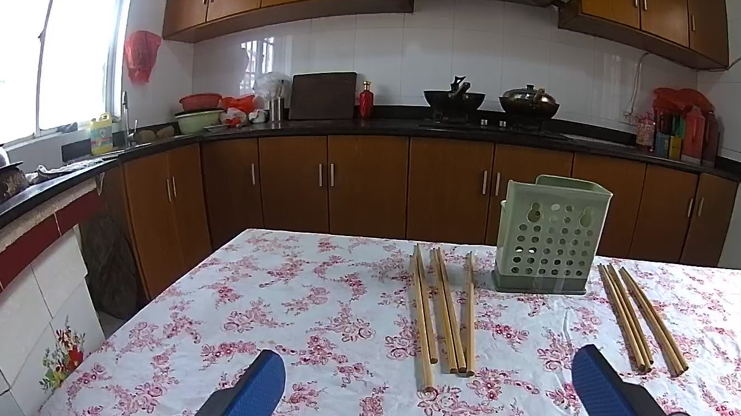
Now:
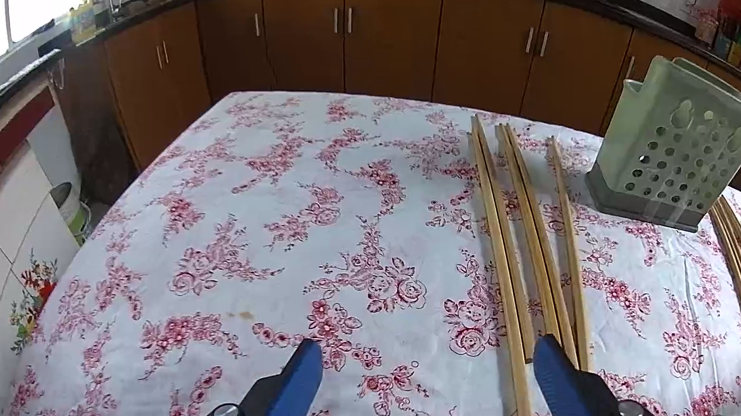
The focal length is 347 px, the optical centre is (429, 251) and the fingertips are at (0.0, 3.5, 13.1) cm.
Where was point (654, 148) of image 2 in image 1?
[522, 240]
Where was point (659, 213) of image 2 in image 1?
[545, 285]
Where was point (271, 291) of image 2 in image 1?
[287, 332]
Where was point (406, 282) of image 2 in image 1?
[364, 329]
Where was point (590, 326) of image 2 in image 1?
[478, 348]
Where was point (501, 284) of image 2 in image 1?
[419, 329]
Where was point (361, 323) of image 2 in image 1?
[337, 346]
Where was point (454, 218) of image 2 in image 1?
[396, 300]
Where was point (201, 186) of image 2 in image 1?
[238, 281]
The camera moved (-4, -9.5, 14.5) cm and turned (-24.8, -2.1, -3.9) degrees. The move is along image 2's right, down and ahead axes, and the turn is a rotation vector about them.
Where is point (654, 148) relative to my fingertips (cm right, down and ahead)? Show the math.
Match in image 1: (522, 240)
Lens distortion: too large to triangulate
Depth by eye ≈ 21.9 cm
Right of the camera ≈ 17.4 cm
Down from the camera ≈ -8.0 cm
Offset = (right, down, depth) − fingertips = (17.4, -8.0, 21.9) − (0.0, 3.5, 13.1) = (17.4, -11.5, 8.8) cm
Is that point where the fingertips would close? no
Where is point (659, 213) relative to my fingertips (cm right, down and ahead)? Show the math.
Match in image 1: (545, 285)
Lens distortion: too large to triangulate
Depth by eye ≈ 26.6 cm
Right of the camera ≈ 21.1 cm
Down from the camera ≈ -3.5 cm
Offset = (right, down, depth) − fingertips = (21.1, -3.5, 26.6) − (0.0, 3.5, 13.1) = (21.1, -7.0, 13.5) cm
Is that point where the fingertips would close? no
